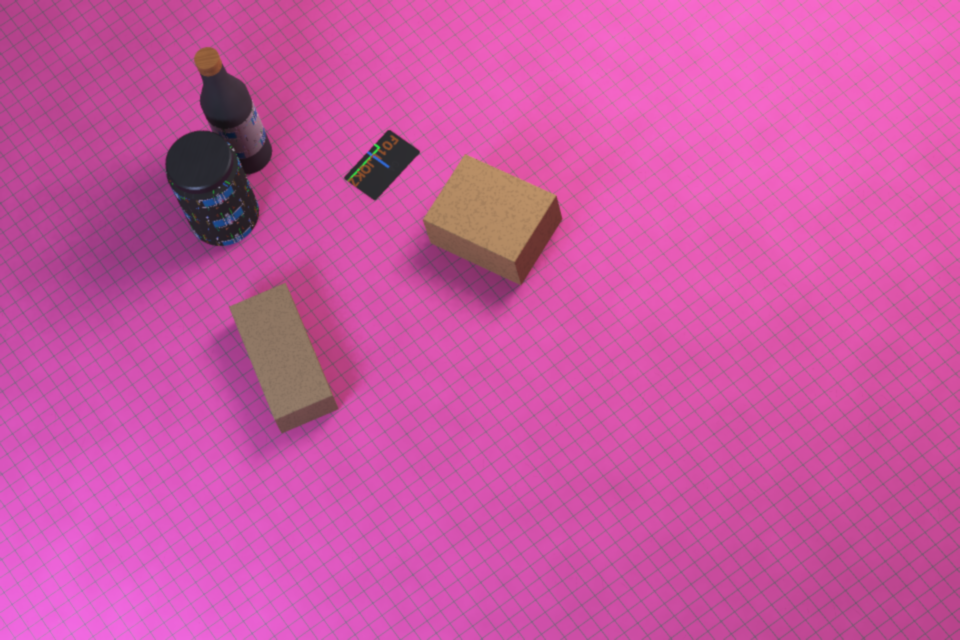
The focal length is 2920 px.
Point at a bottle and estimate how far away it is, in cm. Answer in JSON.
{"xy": [232, 112], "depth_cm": 349.3}
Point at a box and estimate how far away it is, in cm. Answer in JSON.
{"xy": [283, 358], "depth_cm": 345.5}
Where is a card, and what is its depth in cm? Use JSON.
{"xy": [382, 165], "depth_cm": 359.7}
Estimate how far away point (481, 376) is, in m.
3.453
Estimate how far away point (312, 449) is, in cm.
344.3
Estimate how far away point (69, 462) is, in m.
3.482
